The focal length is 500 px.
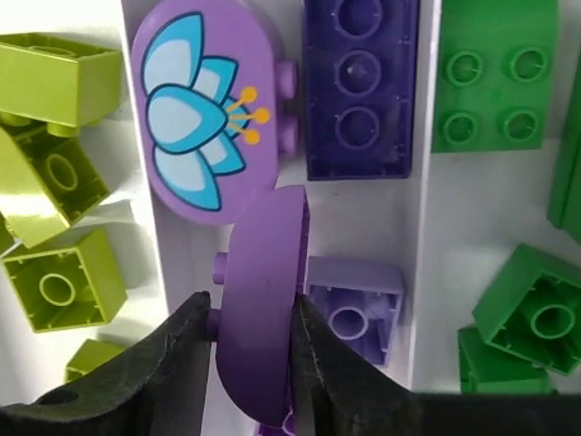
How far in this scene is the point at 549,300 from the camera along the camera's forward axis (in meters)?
0.16

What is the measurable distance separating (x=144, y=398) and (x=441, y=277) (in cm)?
13.4

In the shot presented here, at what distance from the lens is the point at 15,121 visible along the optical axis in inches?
5.79

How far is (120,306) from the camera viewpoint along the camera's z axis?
187 millimetres

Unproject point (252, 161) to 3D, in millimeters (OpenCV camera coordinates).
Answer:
(-11, -16, 140)

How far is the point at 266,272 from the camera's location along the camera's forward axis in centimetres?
13.7

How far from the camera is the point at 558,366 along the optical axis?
0.17 metres

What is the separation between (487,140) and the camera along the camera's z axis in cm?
14.5

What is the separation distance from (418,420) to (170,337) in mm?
79

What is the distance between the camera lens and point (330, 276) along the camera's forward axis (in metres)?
0.17

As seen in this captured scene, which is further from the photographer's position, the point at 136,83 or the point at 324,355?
the point at 136,83

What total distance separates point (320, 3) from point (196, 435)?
119mm

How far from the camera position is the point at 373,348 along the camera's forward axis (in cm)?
17.2

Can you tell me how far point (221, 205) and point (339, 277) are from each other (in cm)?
4.8

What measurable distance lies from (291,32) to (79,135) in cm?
8.1

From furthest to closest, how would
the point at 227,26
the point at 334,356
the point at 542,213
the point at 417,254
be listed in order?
1. the point at 542,213
2. the point at 417,254
3. the point at 227,26
4. the point at 334,356

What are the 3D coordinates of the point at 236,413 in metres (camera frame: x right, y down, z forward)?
(-0.024, 0.087, 0.217)

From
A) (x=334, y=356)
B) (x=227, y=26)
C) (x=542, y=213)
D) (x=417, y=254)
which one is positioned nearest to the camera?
(x=334, y=356)

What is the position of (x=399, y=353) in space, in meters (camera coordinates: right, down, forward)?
(0.037, 0.046, 0.169)

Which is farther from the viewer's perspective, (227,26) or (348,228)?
(348,228)

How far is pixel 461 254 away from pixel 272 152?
0.272 ft

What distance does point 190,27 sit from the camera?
5.10 inches
